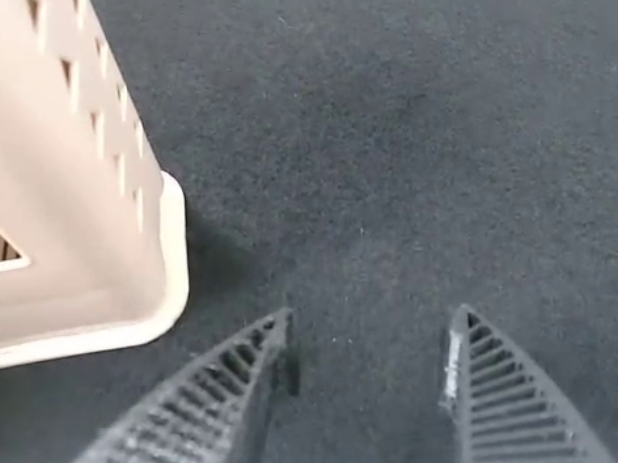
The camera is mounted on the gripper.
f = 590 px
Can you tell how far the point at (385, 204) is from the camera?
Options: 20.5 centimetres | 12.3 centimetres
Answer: 20.5 centimetres
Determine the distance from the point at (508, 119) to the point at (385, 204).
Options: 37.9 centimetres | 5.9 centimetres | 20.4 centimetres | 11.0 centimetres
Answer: 5.9 centimetres
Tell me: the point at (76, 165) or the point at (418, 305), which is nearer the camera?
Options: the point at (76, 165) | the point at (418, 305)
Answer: the point at (76, 165)
